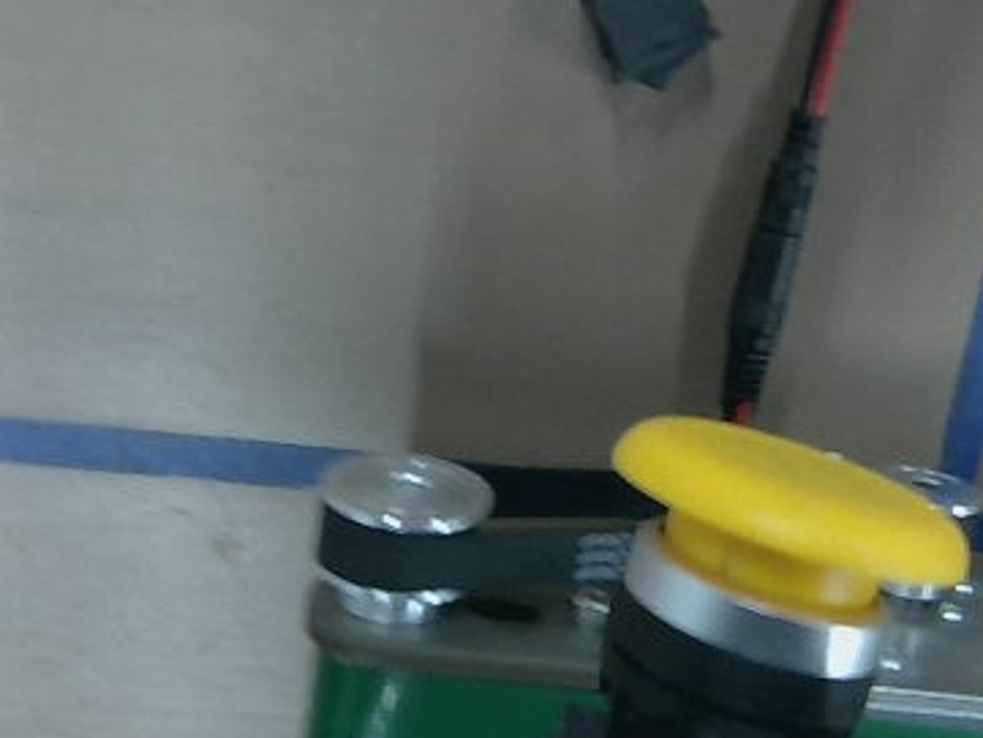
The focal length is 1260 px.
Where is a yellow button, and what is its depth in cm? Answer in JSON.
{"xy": [791, 526], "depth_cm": 14.1}
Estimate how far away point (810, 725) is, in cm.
14.2
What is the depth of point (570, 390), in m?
0.266
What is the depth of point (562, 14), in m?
0.242
